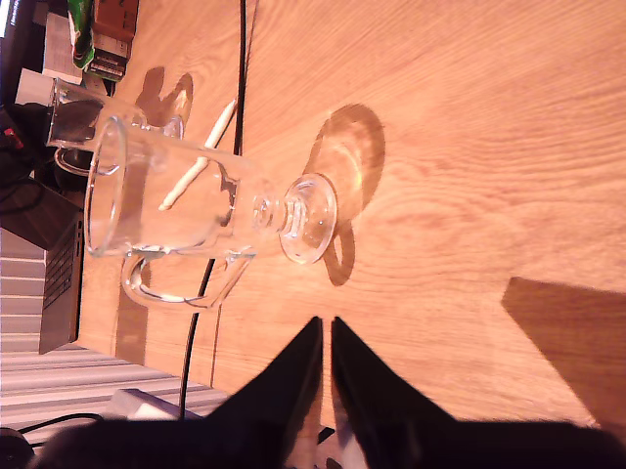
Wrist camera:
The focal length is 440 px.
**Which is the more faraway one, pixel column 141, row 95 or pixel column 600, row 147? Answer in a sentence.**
I think pixel column 141, row 95.

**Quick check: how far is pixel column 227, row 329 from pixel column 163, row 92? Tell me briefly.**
Straight line: 12.8 inches.

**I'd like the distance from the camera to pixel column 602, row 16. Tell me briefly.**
Somewhere near 5.9 inches.

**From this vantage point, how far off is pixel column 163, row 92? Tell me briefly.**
20.6 inches, roughly.

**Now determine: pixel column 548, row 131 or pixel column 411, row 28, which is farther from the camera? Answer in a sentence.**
Pixel column 411, row 28 is deeper.

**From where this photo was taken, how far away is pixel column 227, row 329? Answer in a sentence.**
It's roughly 13.1 inches from the lens.

